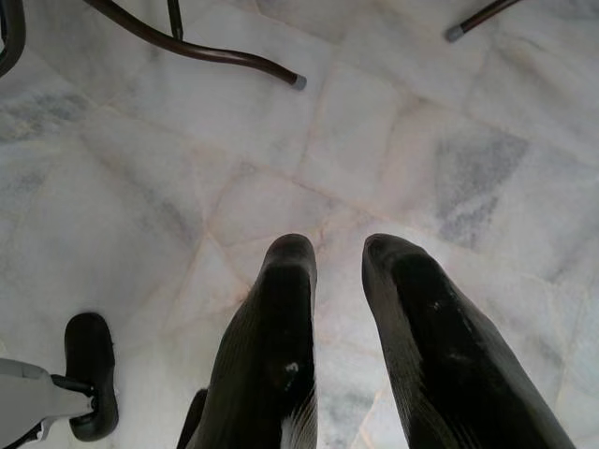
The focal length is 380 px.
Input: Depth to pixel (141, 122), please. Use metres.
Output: roughly 0.706 metres
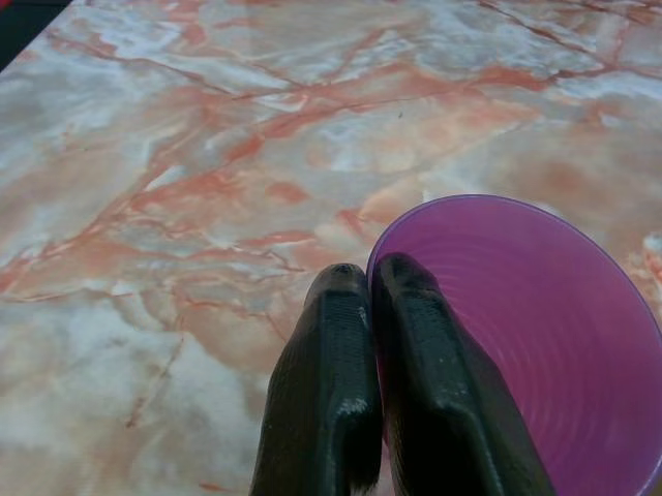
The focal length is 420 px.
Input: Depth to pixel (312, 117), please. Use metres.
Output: roughly 0.331 metres
